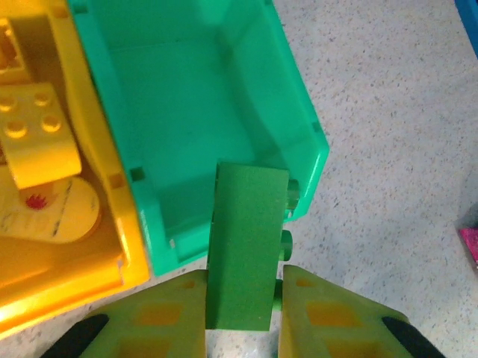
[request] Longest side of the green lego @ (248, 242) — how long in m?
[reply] About 0.046 m.
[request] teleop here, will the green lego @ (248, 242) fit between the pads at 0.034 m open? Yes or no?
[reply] Yes.
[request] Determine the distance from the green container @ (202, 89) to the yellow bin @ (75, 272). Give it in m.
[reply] About 0.163 m.
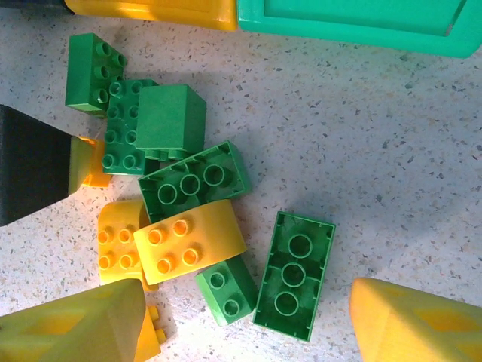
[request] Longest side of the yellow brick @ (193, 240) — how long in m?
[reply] About 0.057 m.
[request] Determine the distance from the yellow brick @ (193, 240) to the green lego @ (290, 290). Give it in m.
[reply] About 0.059 m.
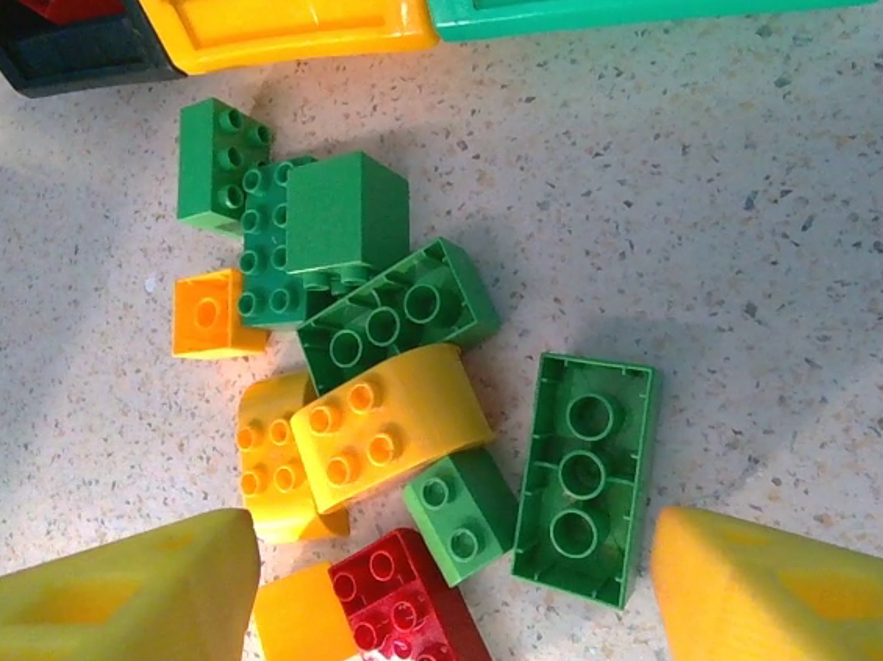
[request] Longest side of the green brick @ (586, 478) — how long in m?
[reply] About 0.064 m.
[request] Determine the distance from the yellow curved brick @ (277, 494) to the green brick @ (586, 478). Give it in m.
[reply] About 0.107 m.
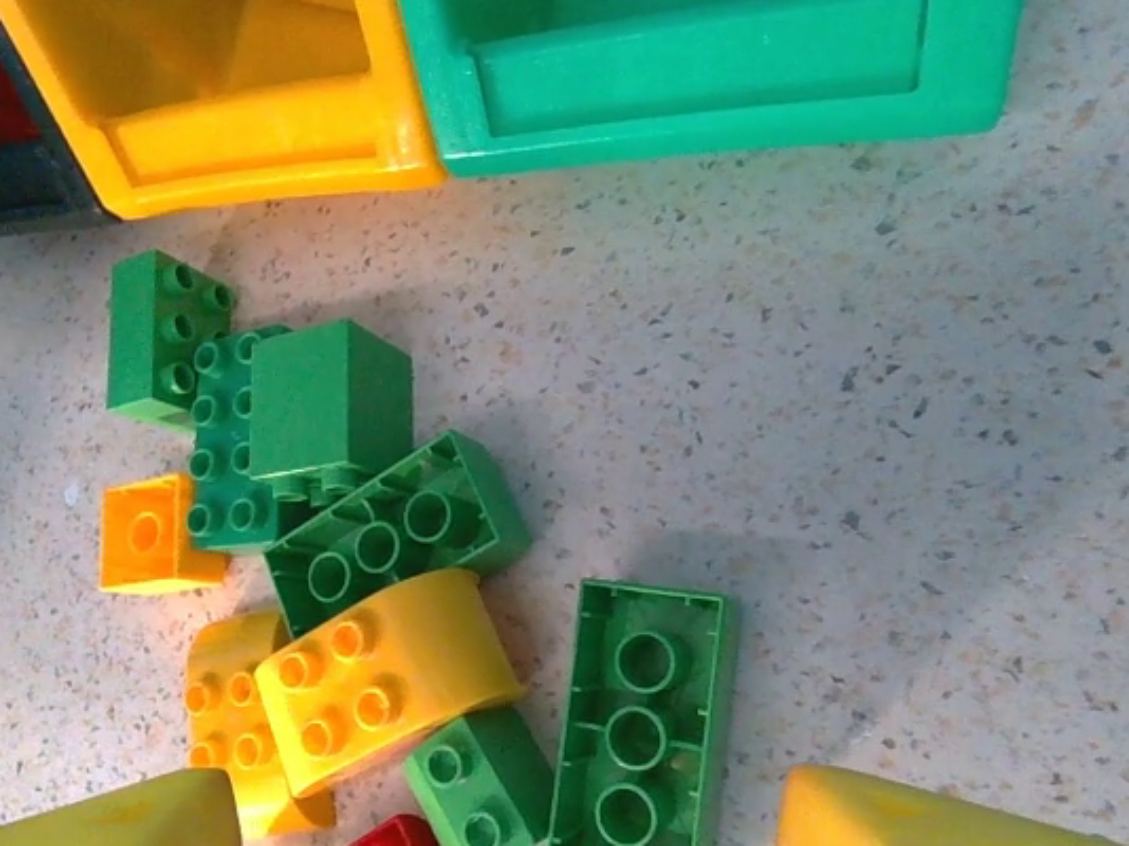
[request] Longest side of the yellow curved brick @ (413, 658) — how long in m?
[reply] About 0.058 m.
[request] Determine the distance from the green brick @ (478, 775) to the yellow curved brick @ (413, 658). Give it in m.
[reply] About 0.029 m.
